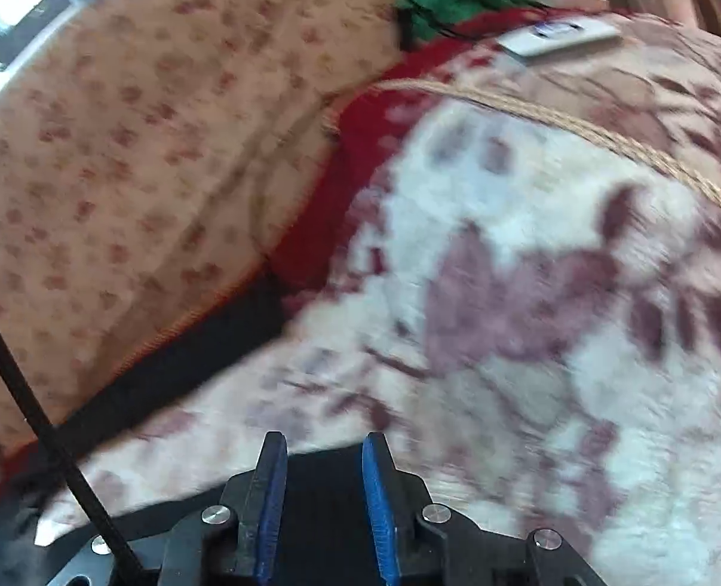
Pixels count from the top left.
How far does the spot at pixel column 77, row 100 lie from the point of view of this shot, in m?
0.35 m
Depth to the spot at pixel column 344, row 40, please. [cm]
38 cm
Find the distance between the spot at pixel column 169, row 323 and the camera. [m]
0.41 m
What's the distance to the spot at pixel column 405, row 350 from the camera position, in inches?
9 in
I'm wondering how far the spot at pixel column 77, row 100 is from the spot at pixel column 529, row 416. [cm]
60 cm
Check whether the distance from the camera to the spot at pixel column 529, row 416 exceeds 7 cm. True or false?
True
